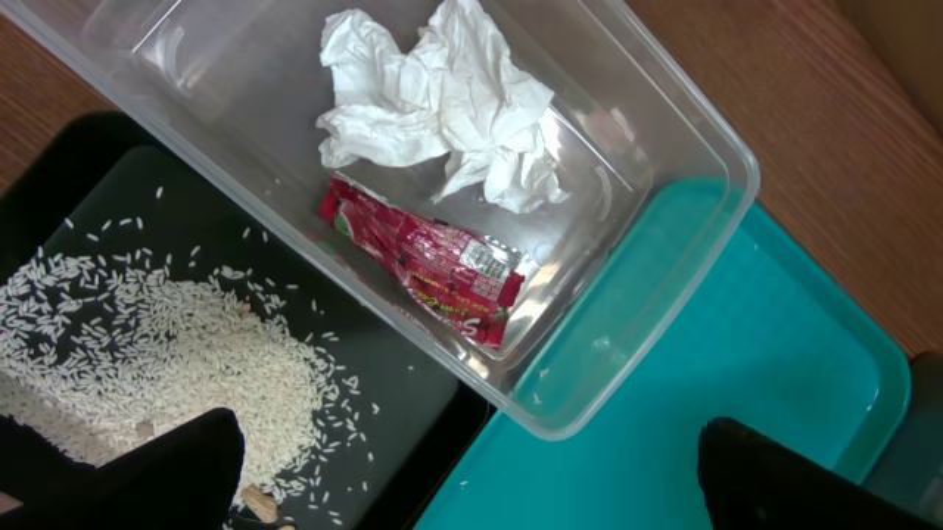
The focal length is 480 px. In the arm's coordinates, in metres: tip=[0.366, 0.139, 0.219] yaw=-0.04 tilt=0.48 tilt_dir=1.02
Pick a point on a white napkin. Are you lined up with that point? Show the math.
White napkin: at (439, 100)
Where the gripper would land: (402, 327)
Error right in the picture ≈ 0.023 m
Error up in the picture ≈ 0.117 m
Picture right, in the arm's axes = (cos(yaw), sin(yaw)) = (cos(-0.04), sin(-0.04)) = (0.999, -0.040)
Picture up, in the arm's axes = (-sin(yaw), cos(yaw)) = (0.040, 0.999)
Move = error right · picture right + error up · picture up = 0.023 · (0.999, -0.040) + 0.117 · (0.040, 0.999) = (0.028, 0.116) m
New position = tip + move = (0.366, 0.139) + (0.028, 0.116) = (0.394, 0.255) m
Distance to move = √(0.028² + 0.116²) = 0.119 m
Lined up (within 0.02 m)? 0.119 ≥ 0.02, so no
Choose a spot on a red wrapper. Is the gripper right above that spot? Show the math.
Red wrapper: at (453, 270)
Where the gripper would land: (402, 327)
Error right in the picture ≈ 0.039 m
Error up in the picture ≈ 0.023 m
Picture right, in the arm's axes = (cos(yaw), sin(yaw)) = (cos(-0.04), sin(-0.04)) = (0.999, -0.040)
Picture up, in the arm's axes = (-sin(yaw), cos(yaw)) = (0.040, 0.999)
Move = error right · picture right + error up · picture up = 0.039 · (0.999, -0.040) + 0.023 · (0.040, 0.999) = (0.040, 0.021) m
New position = tip + move = (0.366, 0.139) + (0.040, 0.021) = (0.406, 0.160) m
Distance to move = √(0.040² + 0.021²) = 0.045 m
Lined up (within 0.02 m)? 0.045 ≥ 0.02, so no
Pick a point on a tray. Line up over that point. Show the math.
Tray: at (774, 358)
Where the gripper would land: (402, 327)
Error right in the picture ≈ 0.308 m
Error up in the picture ≈ -0.051 m
Picture right, in the arm's axes = (cos(yaw), sin(yaw)) = (cos(-0.04), sin(-0.04)) = (0.999, -0.040)
Picture up, in the arm's axes = (-sin(yaw), cos(yaw)) = (0.040, 0.999)
Move = error right · picture right + error up · picture up = 0.308 · (0.999, -0.040) + (-0.051) · (0.040, 0.999) = (0.306, -0.063) m
New position = tip + move = (0.366, 0.139) + (0.306, -0.063) = (0.672, 0.076) m
Distance to move = √(0.306² + (-0.063)²) = 0.312 m
Lined up to begin with (within 0.02 m)? 0.312 ≥ 0.02, so no
